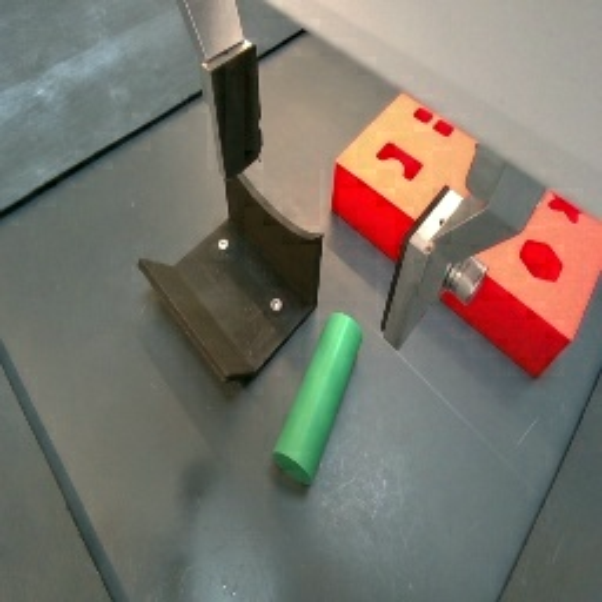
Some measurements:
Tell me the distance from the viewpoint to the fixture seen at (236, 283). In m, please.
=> Approx. 0.344 m.
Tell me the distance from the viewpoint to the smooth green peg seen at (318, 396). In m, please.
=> Approx. 0.271 m.
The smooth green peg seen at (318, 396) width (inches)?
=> Approx. 1.3 in.
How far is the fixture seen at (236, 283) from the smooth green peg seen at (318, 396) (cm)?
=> Approx. 12.1 cm.
